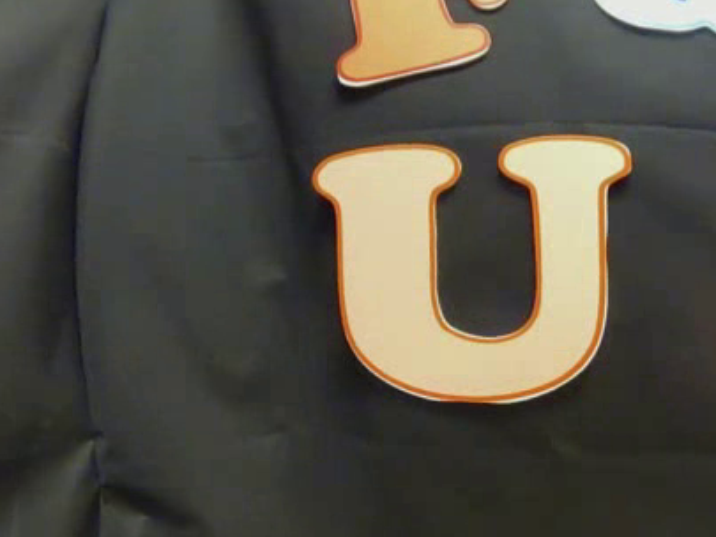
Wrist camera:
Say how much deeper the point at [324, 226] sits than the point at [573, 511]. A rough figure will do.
0.14 m
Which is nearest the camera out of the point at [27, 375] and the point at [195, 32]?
the point at [27, 375]
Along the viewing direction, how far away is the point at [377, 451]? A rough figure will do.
0.58 m
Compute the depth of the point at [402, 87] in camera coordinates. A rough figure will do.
0.64 m
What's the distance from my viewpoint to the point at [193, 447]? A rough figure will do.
0.57 m
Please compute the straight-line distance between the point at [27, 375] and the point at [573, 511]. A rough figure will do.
0.60 m
